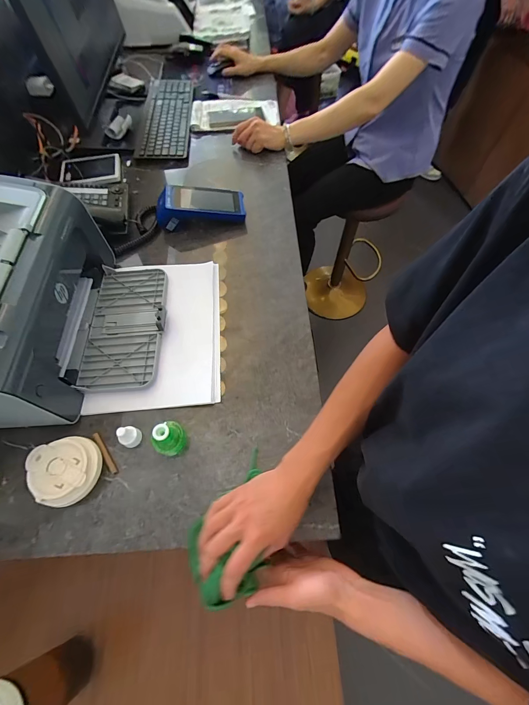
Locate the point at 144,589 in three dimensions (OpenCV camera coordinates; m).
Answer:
(-0.230, 0.454, 0.579)

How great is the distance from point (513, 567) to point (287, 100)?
92.65 inches

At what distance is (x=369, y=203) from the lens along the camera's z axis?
3.500 feet

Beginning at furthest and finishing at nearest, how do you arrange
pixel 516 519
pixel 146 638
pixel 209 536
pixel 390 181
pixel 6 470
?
pixel 390 181
pixel 146 638
pixel 6 470
pixel 209 536
pixel 516 519

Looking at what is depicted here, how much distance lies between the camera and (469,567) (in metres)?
0.19

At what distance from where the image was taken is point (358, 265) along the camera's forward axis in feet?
5.19

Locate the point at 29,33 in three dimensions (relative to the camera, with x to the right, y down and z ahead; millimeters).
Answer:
(-396, -539, 510)

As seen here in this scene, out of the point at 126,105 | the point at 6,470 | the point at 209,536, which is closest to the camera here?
the point at 209,536

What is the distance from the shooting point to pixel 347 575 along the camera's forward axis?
0.35 meters

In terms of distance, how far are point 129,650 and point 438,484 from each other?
58.4cm

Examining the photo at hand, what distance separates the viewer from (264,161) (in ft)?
2.53

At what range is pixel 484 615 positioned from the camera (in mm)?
192

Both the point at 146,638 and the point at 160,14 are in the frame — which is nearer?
the point at 146,638

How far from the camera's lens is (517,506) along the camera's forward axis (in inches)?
6.71

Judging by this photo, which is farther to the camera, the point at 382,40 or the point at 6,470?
the point at 382,40

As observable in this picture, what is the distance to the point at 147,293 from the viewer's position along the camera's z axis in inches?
21.97

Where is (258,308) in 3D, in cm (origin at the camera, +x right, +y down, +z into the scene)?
(-1.2, -8.2, 56.2)

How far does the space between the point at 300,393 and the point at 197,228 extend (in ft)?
1.37

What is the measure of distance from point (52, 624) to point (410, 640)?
1.916 feet

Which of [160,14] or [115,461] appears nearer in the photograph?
[115,461]

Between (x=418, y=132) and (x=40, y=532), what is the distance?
126.5cm

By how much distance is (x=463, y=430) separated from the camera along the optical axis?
0.664 ft

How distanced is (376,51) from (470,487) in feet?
3.50
